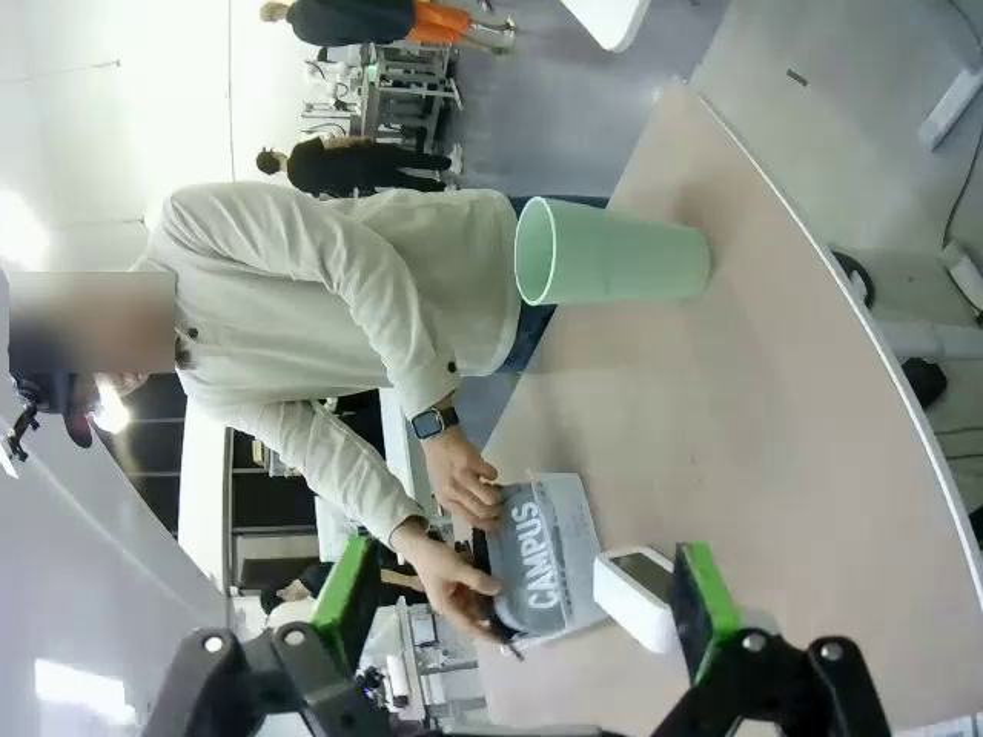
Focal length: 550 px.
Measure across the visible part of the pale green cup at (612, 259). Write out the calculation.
Actual size ≈ 7.3 cm
Edge pixels: (612, 211), (612, 300)
Size in the image = 300 - 211 = 89 px
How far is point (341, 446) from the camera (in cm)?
86.0
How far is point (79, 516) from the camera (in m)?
2.158
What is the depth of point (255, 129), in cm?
466.8
